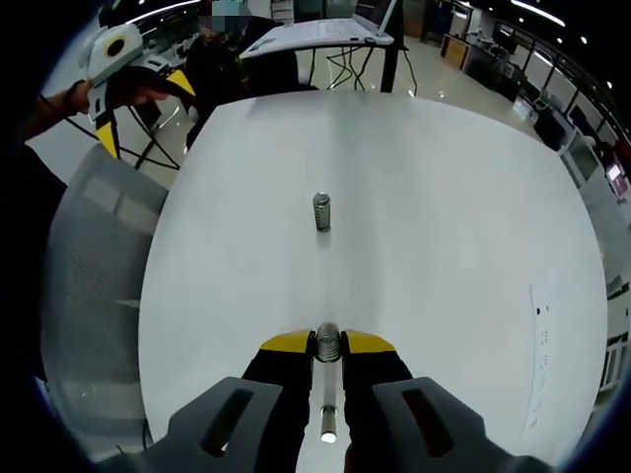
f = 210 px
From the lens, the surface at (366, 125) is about 31.2 centimetres away.
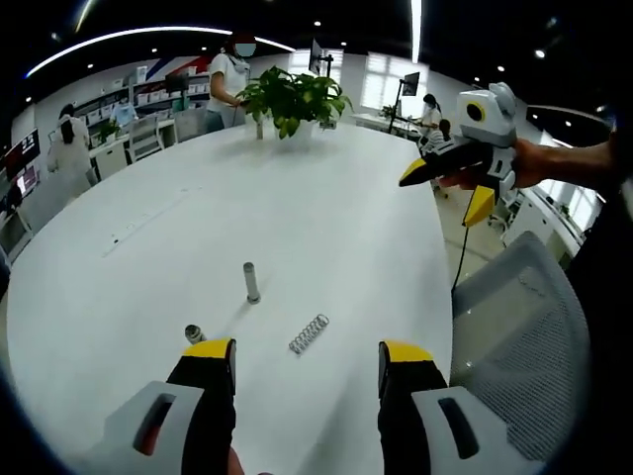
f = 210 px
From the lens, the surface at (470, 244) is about 181.6 centimetres away.
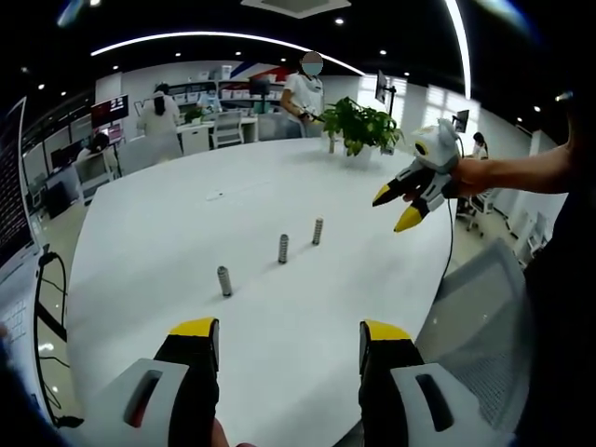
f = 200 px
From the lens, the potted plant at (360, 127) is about 71.9 centimetres away.
